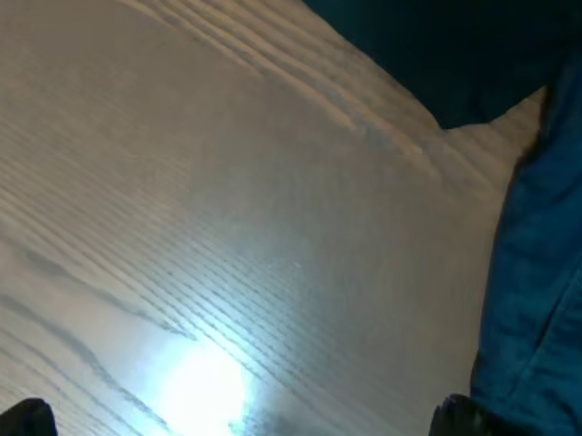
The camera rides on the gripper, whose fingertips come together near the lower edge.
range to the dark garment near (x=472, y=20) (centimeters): 30.5
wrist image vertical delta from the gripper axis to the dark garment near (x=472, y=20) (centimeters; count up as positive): 5.3
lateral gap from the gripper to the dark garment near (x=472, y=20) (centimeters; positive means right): 13.4
